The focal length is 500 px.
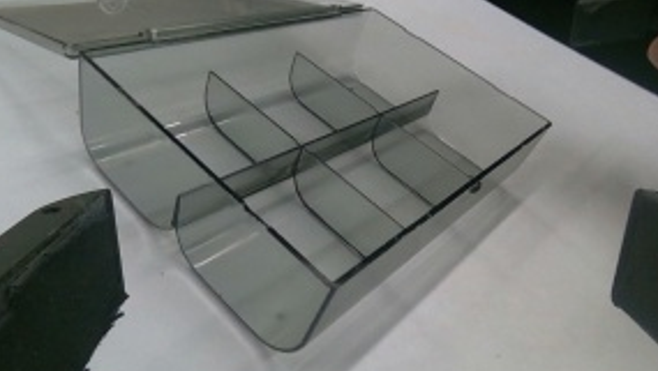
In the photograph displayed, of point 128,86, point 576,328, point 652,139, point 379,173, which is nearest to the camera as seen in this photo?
point 128,86

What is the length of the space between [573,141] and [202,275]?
0.973 ft

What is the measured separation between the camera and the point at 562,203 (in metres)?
0.291

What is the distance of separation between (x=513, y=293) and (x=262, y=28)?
0.166 metres

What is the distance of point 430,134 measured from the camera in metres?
0.298

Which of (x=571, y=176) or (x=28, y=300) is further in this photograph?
(x=571, y=176)

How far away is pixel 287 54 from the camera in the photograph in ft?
0.859

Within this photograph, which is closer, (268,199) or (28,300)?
(28,300)

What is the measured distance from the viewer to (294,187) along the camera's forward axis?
221mm

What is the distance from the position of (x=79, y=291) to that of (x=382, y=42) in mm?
259

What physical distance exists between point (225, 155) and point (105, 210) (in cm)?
15.0

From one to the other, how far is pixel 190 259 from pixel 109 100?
2.38 inches

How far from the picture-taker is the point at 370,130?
0.249 metres

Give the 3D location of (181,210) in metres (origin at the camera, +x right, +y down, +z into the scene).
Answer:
(-0.049, 0.008, 0.163)

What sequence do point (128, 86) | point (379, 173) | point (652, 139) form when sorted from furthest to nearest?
point (652, 139)
point (379, 173)
point (128, 86)

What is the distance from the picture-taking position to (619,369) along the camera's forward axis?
0.207m

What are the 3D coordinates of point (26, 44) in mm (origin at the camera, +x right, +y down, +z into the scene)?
(-148, -69, 240)

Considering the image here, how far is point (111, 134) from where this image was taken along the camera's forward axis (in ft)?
0.575

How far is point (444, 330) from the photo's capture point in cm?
19.2

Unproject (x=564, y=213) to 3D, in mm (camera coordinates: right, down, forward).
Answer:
(132, 16, 285)

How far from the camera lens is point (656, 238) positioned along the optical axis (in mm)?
86

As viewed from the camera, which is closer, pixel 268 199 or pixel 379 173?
pixel 268 199

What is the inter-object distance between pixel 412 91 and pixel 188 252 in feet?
0.590
